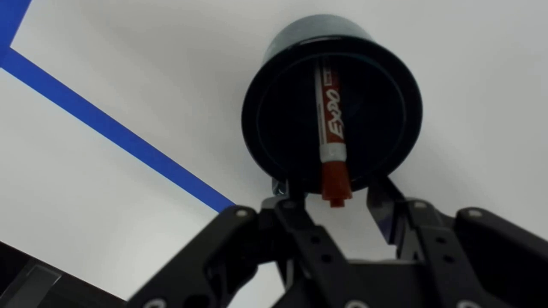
**Tell me how far into the scene the red-and-white marker at (330, 109) sits, measured from the camera.
[A] 0.197m
[B] 0.354m**
[A]

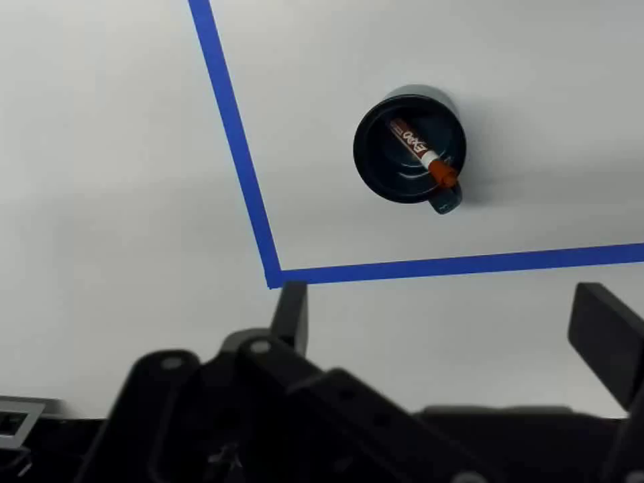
**Tell me how far into the scene point (28, 54) sits, measured from the camera.
[A] 0.273m
[B] 0.596m
[C] 0.057m
[D] 0.125m**
[B]

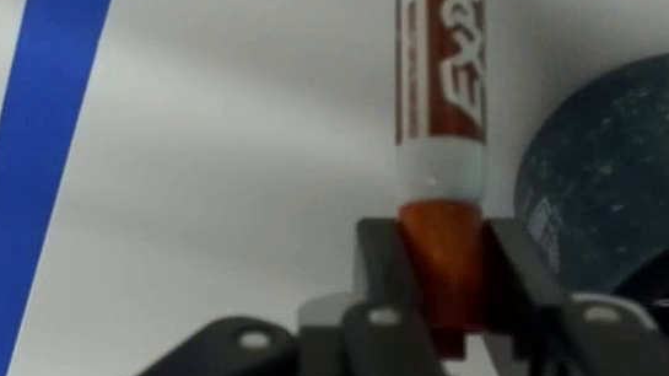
**Tell me how far into the scene the marker at (441, 3) sits, measured from the camera.
[A] 0.745m
[B] 0.180m
[C] 0.089m
[D] 0.367m**
[B]

